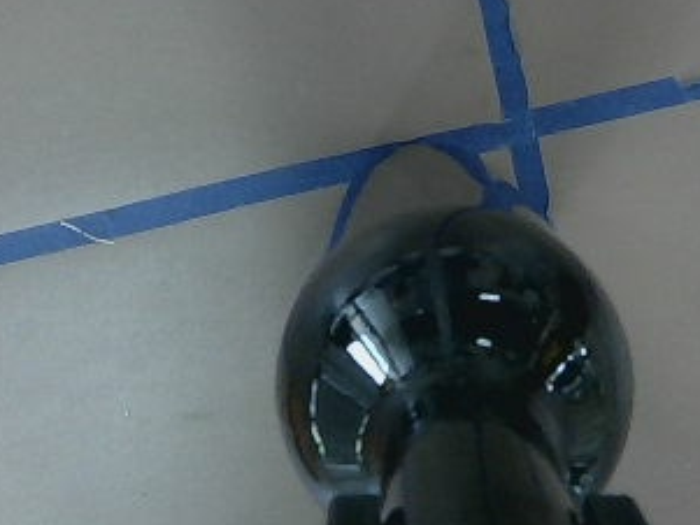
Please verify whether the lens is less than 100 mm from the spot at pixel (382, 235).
No

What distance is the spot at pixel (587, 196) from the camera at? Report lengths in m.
Roughly 0.36 m

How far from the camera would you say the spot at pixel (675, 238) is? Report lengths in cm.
Roughly 37 cm

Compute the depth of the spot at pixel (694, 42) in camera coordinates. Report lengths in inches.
Roughly 14 in

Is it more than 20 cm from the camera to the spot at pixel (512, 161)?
Yes

